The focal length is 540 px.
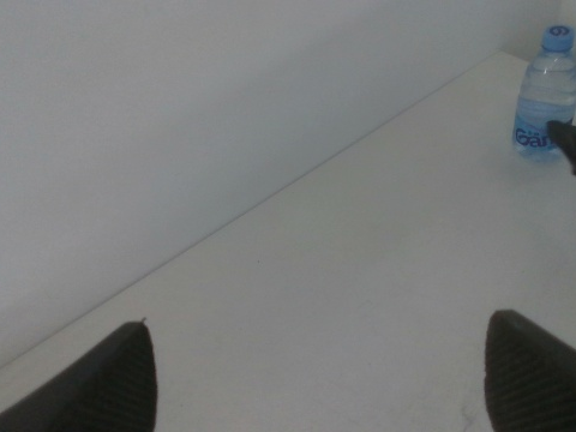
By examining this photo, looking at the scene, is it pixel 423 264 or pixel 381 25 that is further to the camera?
pixel 381 25

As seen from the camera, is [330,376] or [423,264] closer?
[330,376]

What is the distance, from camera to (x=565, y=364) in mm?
90

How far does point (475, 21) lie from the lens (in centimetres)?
78.2

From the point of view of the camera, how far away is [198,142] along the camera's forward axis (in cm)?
62.1

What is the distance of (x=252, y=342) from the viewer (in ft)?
1.958

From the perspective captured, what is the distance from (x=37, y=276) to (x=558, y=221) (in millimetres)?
577

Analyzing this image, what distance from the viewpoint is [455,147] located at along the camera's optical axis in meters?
0.730

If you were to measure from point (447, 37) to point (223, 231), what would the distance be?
0.415 m

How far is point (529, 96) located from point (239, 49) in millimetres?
328

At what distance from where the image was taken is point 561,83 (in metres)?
0.589

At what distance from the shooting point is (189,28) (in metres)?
0.539

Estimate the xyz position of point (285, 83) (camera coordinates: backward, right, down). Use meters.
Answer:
(-0.646, -0.003, -0.158)

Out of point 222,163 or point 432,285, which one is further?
point 222,163

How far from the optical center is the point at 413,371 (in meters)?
0.533

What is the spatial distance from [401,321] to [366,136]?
30.9 centimetres

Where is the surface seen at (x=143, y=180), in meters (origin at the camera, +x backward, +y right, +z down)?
(-0.607, -0.160, -0.039)
